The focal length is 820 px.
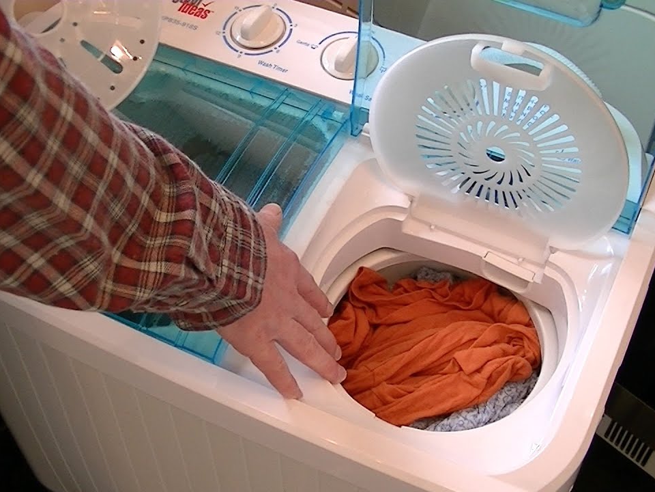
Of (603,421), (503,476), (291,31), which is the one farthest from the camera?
(603,421)

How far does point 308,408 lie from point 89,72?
0.39 meters

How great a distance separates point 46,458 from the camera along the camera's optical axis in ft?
3.52

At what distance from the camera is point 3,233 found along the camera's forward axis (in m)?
0.47

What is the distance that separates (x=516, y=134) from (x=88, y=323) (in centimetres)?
41

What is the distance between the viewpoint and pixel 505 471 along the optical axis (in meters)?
0.65

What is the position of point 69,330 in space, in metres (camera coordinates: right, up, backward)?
(-0.23, -0.07, -0.72)

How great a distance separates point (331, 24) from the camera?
35.6 inches

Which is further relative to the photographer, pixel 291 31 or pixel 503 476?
pixel 291 31

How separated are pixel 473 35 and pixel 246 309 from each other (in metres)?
0.29

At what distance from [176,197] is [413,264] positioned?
41 cm

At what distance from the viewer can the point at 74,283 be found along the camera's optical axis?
0.51 metres

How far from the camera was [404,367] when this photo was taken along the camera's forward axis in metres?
0.80

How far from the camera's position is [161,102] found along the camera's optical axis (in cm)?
88

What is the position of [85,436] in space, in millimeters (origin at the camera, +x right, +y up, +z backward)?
(-269, -211, -908)

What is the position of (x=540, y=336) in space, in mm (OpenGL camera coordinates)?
(216, -92, -844)

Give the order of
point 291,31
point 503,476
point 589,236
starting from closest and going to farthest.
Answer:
1. point 503,476
2. point 589,236
3. point 291,31

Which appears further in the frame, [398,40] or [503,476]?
[398,40]

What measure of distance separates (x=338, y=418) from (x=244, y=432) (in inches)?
3.4

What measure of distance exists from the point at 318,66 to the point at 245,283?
0.35 m

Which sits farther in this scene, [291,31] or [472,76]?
[291,31]

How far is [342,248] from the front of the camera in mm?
820

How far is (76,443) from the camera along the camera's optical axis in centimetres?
95
